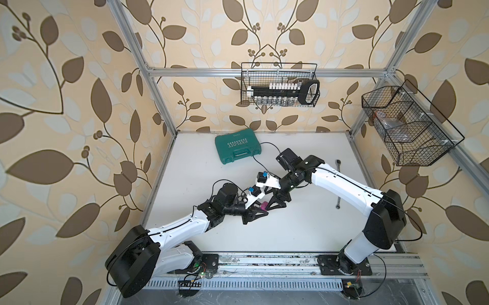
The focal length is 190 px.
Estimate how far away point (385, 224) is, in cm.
43.0
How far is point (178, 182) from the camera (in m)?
1.005
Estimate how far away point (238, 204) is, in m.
0.695
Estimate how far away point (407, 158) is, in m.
0.649
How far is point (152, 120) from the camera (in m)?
1.042
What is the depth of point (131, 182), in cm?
84.6
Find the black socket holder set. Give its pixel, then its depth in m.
(275, 94), 0.869 m
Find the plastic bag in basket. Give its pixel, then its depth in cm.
(396, 130), 71.1 cm
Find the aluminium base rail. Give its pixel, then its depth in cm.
(408, 272), 73.6 cm
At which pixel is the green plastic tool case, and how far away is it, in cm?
(235, 146), 109.6 cm
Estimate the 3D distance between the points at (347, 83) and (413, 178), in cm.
54.9
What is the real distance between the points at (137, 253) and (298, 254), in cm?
59.1
